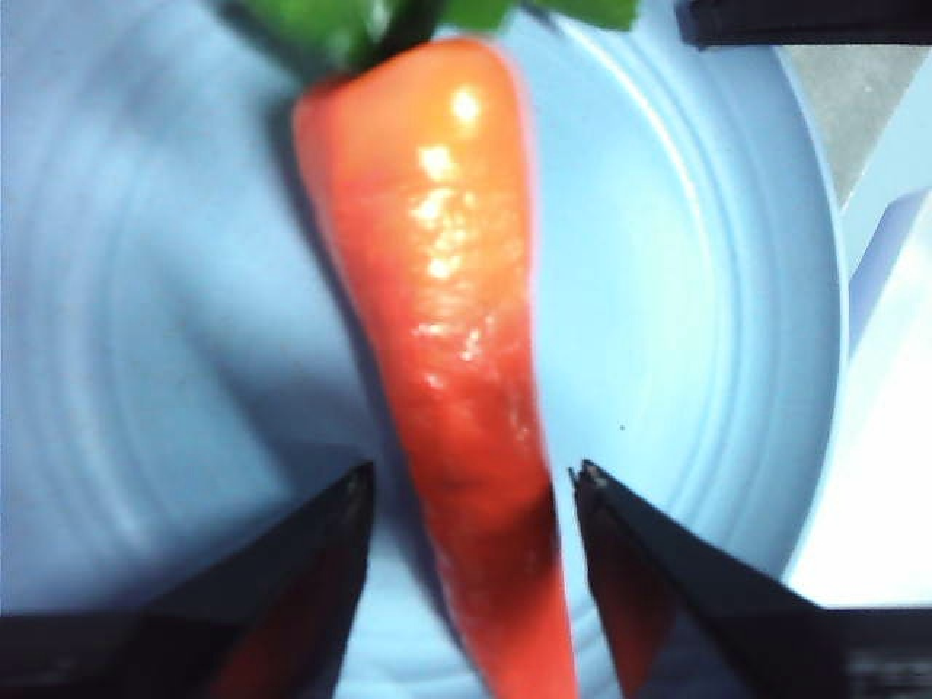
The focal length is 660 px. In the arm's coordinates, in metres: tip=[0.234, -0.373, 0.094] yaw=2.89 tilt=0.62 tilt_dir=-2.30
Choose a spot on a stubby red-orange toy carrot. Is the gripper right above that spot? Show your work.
Stubby red-orange toy carrot: pixel (450, 364)
Where the gripper would land: (476, 484)
Gap right in the image: about -0.009 m
Gap up in the image: about 0.022 m
Image right, in the arm's axes = (cos(yaw), sin(yaw)) = (cos(2.89), sin(2.89)) = (-0.969, 0.249)
Image up, in the arm's axes = (-sin(yaw), cos(yaw)) = (-0.249, -0.969)
Move = gap right * image right + gap up * image up = -0.009 * (-0.969, 0.249) + 0.022 * (-0.249, -0.969) = (0.003, -0.024) m
Target = tip + move = (0.234, -0.373) + (0.003, -0.024) = (0.237, -0.397) m
Length of the move = sqrt(0.003^2 + (-0.024)^2) = 0.024 m
Lined up (within 0.02 m)? 0.024 >= 0.02, so no
